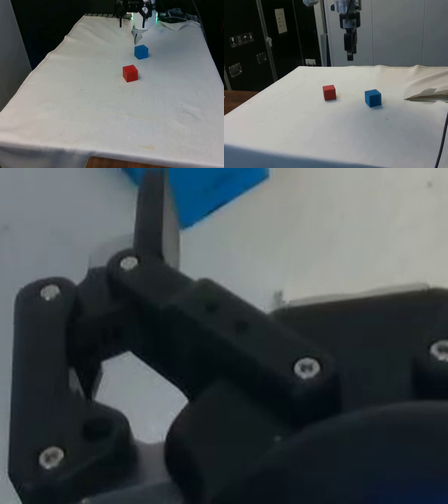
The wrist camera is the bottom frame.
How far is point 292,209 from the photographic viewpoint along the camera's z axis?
0.48 metres

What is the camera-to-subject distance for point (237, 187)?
40.6cm

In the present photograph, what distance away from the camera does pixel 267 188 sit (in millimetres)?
467

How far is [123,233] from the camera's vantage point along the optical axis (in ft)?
1.58

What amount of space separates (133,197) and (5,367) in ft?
0.48

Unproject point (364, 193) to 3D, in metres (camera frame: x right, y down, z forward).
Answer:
(0.073, -0.074, 0.472)

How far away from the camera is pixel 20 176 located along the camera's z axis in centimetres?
45.5

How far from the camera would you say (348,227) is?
0.49 meters

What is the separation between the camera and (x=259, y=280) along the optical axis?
0.51 m

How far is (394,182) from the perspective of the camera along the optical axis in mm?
468

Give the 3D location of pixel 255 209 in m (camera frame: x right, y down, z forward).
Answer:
(0.017, -0.066, 0.476)

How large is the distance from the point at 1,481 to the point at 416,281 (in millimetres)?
305

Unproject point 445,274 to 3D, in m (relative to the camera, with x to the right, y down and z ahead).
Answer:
(0.124, -0.035, 0.512)

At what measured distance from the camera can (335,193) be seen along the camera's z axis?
1.545 feet
